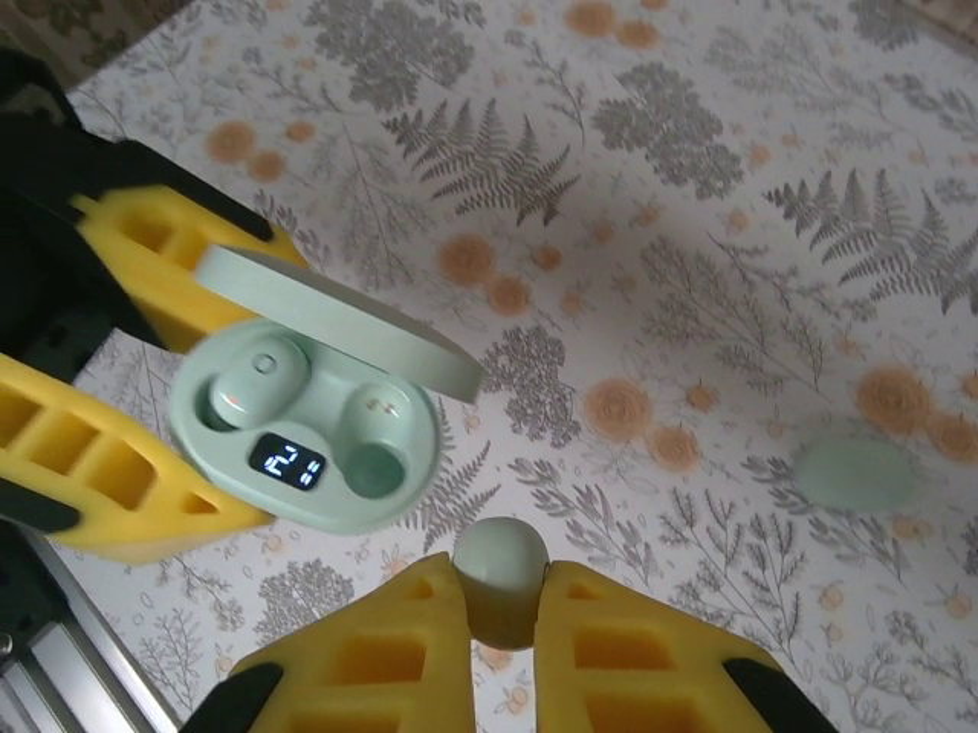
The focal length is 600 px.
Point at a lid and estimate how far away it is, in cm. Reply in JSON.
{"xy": [310, 304], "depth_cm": 10.0}
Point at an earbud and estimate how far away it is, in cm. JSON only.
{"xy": [266, 374], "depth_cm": 12.3}
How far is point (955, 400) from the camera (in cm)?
37.1
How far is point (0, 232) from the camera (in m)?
0.132
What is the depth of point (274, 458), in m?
0.123
